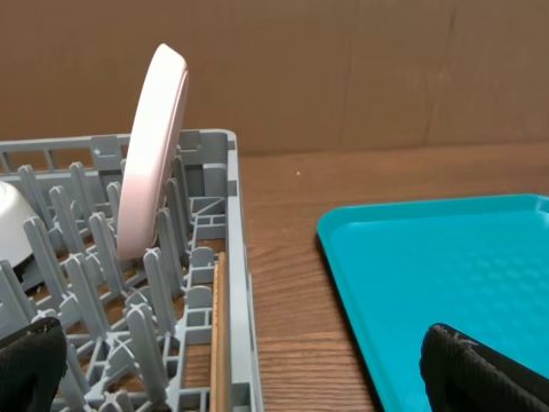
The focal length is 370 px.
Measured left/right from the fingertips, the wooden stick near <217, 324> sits 0.020 meters left.
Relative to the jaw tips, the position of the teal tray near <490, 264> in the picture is higher.
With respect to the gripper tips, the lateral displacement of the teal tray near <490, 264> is 0.235 meters right.
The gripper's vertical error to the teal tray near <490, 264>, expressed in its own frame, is 0.134 meters down.
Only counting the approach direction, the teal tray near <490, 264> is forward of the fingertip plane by 0.224 meters.
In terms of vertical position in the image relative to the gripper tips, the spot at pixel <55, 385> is further down.
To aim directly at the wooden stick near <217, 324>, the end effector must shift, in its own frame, down.
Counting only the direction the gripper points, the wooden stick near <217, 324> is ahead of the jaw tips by 0.136 meters.
